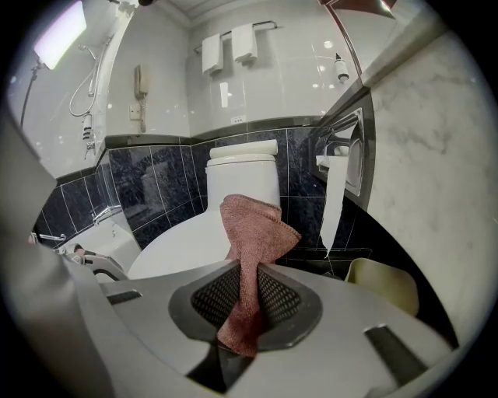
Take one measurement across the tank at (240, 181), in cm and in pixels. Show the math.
True size ≈ 37.3 cm
Endpoints: (208, 184), (277, 178)
Apparent size = sqrt((277 - 208)^2 + (184 - 178)^2) = 69 px
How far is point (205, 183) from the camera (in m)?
0.87
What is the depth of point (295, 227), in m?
0.77
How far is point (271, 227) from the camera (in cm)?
11.4
